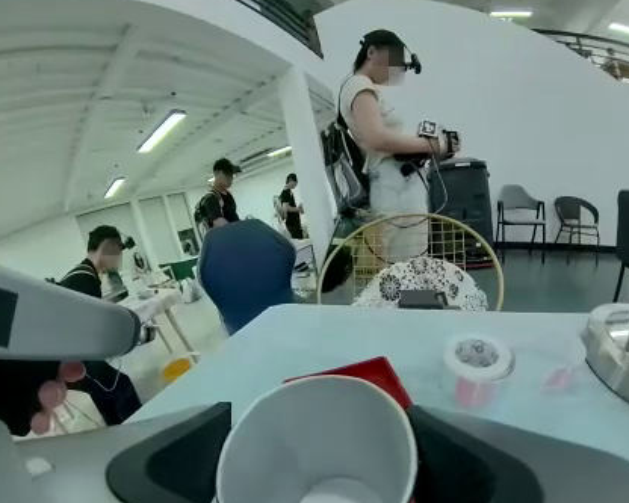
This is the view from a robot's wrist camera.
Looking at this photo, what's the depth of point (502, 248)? approx. 200 cm
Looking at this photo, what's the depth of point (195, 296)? approx. 375 cm
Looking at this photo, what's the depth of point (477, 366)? approx. 15 cm
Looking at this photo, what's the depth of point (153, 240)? approx. 498 cm
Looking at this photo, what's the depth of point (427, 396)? approx. 15 cm
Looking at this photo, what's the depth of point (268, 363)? approx. 25 cm
